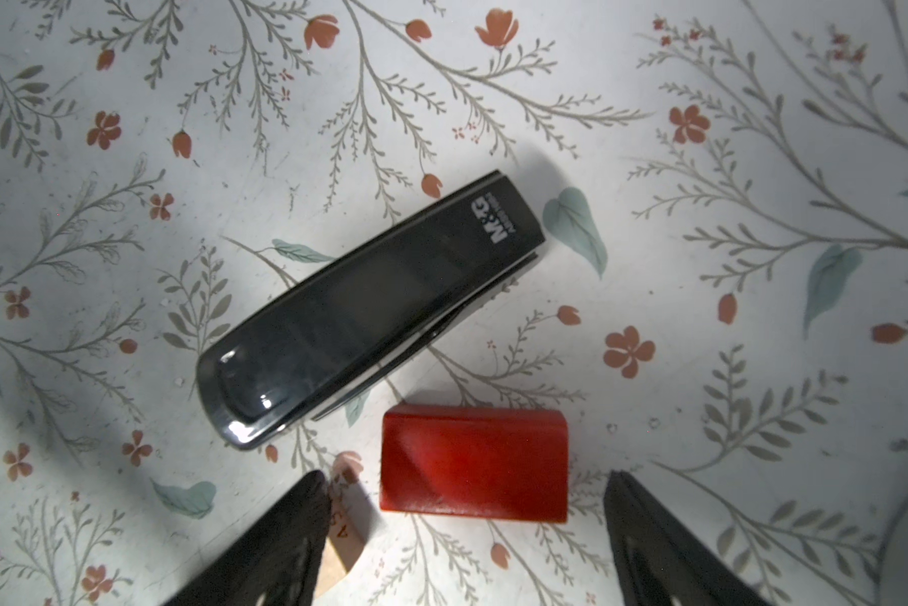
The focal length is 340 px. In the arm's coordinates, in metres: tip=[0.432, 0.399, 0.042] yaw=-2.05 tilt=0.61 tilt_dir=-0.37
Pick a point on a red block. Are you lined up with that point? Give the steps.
Red block: pixel (473, 464)
Going straight down, the gripper lands at: (474, 476)
Offset right in the picture: about 0.000 m
Offset up in the picture: about 0.004 m
Picture right, in the arm's axes = (cos(yaw), sin(yaw)) = (cos(-2.05), sin(-2.05)) = (-0.461, -0.887)
Picture up, in the arm's axes = (-sin(yaw), cos(yaw)) = (0.887, -0.461)
Move = offset right * picture right + offset up * picture up = 0.000 * (-0.461, -0.887) + 0.004 * (0.887, -0.461) = (0.004, -0.002) m
Goal = tip + move = (0.432, 0.399) + (0.004, -0.002) = (0.436, 0.397) m
Length of the move = sqrt(0.004^2 + (-0.002)^2) = 0.004 m
Lined up (within 0.02 m)? 0.004 < 0.02, so yes
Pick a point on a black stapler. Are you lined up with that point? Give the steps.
Black stapler: pixel (366, 315)
Going straight down, the gripper lands at: (474, 476)
Offset right in the picture: about -0.026 m
Offset up in the picture: about 0.045 m
Picture right, in the arm's axes = (cos(yaw), sin(yaw)) = (cos(-2.05), sin(-2.05)) = (-0.461, -0.887)
Picture up, in the arm's axes = (-sin(yaw), cos(yaw)) = (0.887, -0.461)
Move = offset right * picture right + offset up * picture up = -0.026 * (-0.461, -0.887) + 0.045 * (0.887, -0.461) = (0.052, 0.002) m
Goal = tip + move = (0.432, 0.399) + (0.052, 0.002) = (0.484, 0.401) m
Length of the move = sqrt(0.052^2 + 0.002^2) = 0.052 m
Lined up (within 0.02 m)? 0.052 >= 0.02, so no
